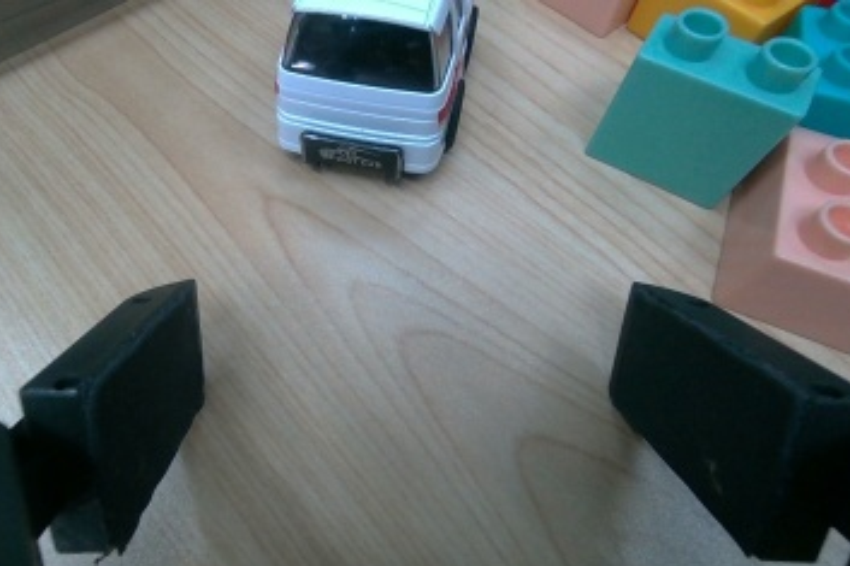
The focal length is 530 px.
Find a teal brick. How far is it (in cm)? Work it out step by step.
Pixel: (709, 102)
Edge pixels: (632, 63), (777, 144)
Size in pixels = √((777 - 632)² + (144 - 63)²) = 166 px
Actual size ≈ 3.2 cm
Depth = focal length · actual size / size in pixels = 530 · 3.2 / 166 = 10.2 cm
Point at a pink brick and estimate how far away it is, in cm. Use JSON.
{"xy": [807, 237], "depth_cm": 9.4}
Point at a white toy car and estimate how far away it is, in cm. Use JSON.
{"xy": [372, 78], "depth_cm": 10.4}
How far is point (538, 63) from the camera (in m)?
0.14
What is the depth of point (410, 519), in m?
0.09
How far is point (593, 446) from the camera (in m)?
0.10
